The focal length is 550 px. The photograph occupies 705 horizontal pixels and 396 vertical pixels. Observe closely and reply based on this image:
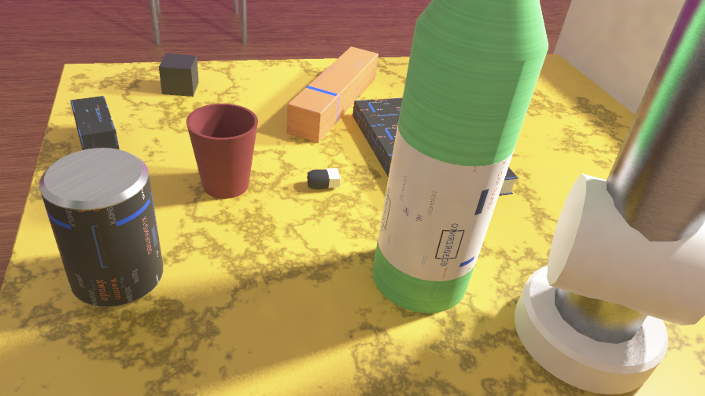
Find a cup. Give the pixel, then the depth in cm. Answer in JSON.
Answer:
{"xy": [223, 154], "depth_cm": 52.5}

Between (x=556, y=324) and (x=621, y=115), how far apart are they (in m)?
0.495

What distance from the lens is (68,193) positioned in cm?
38.3

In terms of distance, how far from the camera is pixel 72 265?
416mm

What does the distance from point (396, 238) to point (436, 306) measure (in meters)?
0.076

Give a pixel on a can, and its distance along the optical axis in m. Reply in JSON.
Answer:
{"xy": [104, 225], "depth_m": 0.391}

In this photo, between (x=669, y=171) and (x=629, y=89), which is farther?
(x=629, y=89)

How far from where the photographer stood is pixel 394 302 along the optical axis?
479mm

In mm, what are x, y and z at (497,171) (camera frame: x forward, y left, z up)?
(393, -103, 19)

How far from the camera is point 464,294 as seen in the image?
19.38 inches

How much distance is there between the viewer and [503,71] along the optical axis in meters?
0.336

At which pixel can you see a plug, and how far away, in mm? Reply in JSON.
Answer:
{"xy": [323, 178], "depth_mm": 584}

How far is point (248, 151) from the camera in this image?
0.541 metres

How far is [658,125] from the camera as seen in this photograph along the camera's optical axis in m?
0.342

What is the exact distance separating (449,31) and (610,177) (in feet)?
0.523

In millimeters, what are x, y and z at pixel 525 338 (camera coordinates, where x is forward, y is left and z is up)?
(450, -141, -115)

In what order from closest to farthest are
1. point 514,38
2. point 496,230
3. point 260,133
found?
point 514,38 < point 496,230 < point 260,133

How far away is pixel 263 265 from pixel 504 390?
228 mm

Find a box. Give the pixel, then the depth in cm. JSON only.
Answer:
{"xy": [331, 94], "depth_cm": 68.0}

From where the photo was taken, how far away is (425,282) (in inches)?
17.79

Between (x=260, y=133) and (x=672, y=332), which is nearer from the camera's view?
(x=672, y=332)
